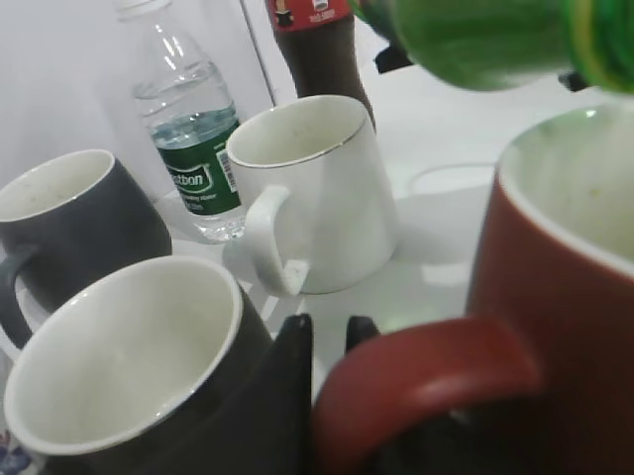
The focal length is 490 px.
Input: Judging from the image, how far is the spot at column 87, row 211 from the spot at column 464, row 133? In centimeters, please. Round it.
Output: ~28 cm
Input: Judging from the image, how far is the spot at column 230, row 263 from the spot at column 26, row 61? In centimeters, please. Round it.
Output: ~20 cm
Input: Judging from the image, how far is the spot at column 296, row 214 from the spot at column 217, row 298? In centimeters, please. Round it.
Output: ~8 cm
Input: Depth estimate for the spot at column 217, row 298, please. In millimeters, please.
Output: ~182 mm
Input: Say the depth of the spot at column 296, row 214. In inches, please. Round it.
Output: ~10 in
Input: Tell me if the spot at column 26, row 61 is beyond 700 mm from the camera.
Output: no
